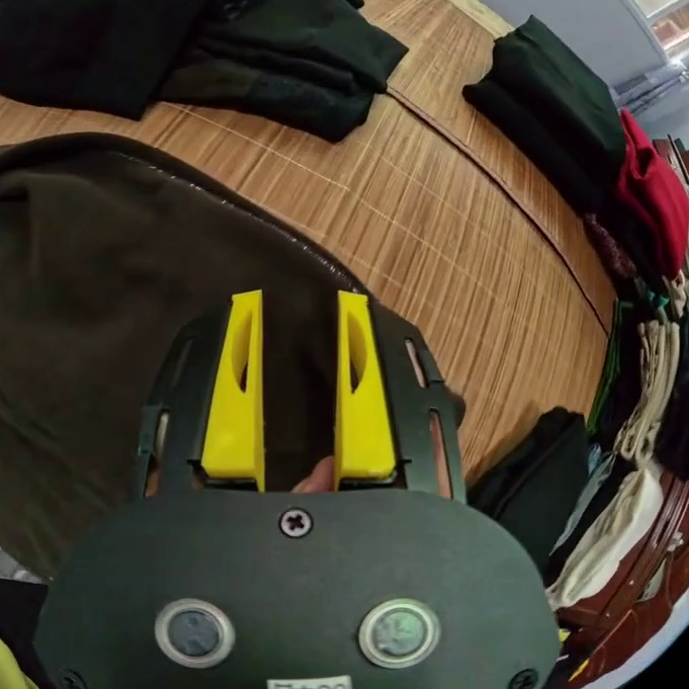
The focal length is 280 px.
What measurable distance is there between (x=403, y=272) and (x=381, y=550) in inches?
11.22

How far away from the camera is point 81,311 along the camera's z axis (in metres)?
0.167

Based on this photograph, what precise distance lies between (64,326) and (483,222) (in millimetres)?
502

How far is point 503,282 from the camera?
364 mm

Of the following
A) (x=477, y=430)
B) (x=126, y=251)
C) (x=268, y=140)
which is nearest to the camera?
(x=126, y=251)

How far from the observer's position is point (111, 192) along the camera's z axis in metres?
0.167

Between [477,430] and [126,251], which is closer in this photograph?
[126,251]

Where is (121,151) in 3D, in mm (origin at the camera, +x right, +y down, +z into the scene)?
(-199, -173, 163)

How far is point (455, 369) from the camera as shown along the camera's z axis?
1.062 feet

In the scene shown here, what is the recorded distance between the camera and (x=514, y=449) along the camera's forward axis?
365 millimetres

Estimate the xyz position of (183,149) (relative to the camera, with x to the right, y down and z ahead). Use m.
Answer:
(-0.166, -0.206, 0.218)

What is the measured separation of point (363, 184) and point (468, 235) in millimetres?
157

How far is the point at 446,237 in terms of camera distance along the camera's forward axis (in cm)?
32.6

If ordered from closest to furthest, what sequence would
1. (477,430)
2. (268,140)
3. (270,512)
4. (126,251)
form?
(270,512) → (126,251) → (268,140) → (477,430)

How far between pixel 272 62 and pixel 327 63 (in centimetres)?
6.3

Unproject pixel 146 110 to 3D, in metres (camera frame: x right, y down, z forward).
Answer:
(-0.217, -0.261, 0.192)

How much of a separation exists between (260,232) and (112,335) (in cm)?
15.5

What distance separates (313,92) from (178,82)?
0.153m

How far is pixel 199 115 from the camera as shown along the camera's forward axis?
218mm

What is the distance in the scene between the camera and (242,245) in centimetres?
21.3

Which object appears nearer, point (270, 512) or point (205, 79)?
point (270, 512)

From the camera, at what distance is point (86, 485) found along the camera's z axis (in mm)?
183
